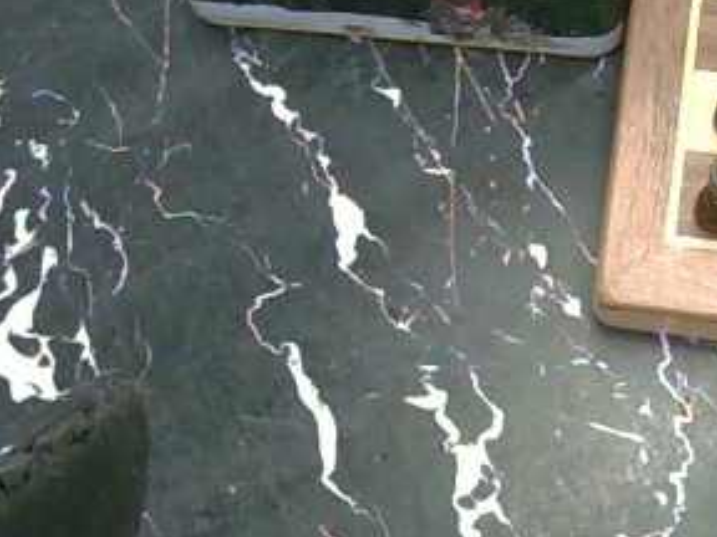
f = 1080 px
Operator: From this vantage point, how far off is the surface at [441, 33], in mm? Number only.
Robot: 392
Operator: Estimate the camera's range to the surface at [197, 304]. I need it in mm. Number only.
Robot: 387
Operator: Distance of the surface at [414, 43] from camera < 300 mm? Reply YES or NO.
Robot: NO.
